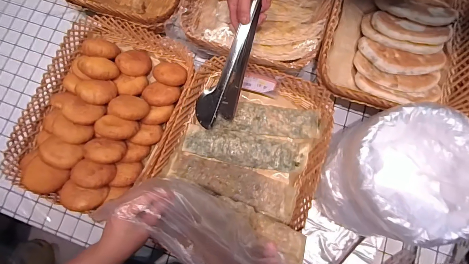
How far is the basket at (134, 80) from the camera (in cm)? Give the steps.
Opposite edges: (143, 27), (61, 204)
Actual size ≈ 43.5 cm
Size in pixels = √((143 - 61)² + (204 - 27)²) = 195 px
Focal length ≈ 280 px
Distance from the camera = focal length × actual size / size in pixels = 280 × 43.5 / 195 = 62.5 cm
